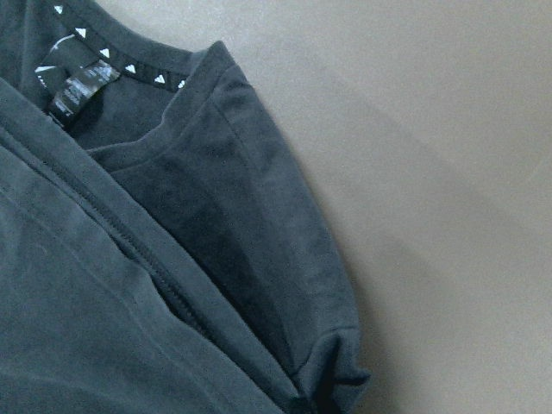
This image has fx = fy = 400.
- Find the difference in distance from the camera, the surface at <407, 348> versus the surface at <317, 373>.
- 0.026 m
